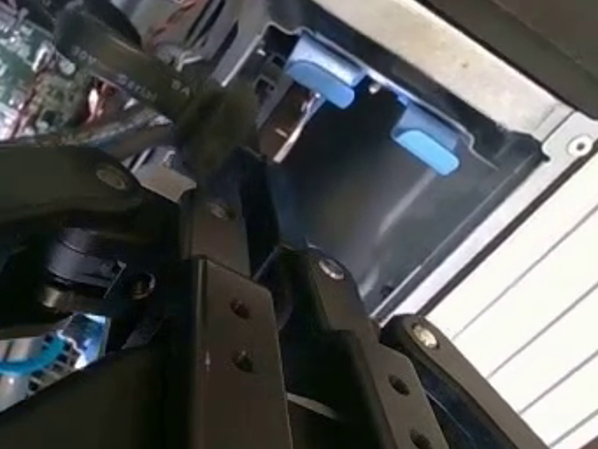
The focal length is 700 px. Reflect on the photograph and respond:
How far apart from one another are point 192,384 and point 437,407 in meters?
0.051

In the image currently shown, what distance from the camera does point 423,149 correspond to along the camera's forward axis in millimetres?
166

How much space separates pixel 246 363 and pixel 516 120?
0.093 m

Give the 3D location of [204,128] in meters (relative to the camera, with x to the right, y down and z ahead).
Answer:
(-0.015, -0.015, 0.107)

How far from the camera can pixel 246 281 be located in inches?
4.15

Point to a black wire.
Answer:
(114,65)

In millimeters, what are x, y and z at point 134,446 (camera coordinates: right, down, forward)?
(-18, 25, 76)

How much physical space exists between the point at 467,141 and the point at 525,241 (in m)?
0.217

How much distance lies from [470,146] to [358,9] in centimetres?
5.2

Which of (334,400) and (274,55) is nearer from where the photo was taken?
(334,400)

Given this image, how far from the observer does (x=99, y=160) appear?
113 mm

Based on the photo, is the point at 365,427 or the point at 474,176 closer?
the point at 365,427

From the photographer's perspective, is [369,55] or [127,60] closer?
[127,60]

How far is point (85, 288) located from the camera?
0.113 m

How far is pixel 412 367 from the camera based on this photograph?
0.353 ft

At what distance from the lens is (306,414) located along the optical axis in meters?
0.096

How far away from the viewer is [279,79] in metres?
0.163

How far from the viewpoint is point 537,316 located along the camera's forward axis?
0.404 meters
